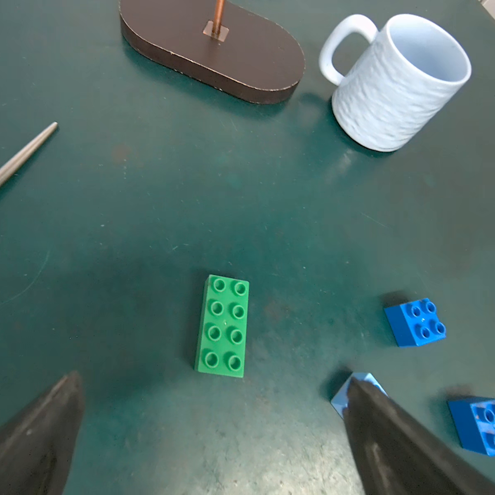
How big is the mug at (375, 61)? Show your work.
Real size ≈ 13.1 cm
Endpoints: (337, 24), (432, 117)
Apparent size = √((432 - 337)² + (117 - 24)²) = 133 px
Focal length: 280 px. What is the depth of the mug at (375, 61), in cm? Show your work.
Depth = focal length · real size / apparent size = 280 · 13.1 / 133 = 27.6 cm
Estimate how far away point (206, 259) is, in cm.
23.1
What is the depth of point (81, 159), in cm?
24.2
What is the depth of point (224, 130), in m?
0.285
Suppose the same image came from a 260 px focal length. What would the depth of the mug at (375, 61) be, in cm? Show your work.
Depth = focal length · real size / apparent size = 260 · 13.1 / 133 = 25.6 cm
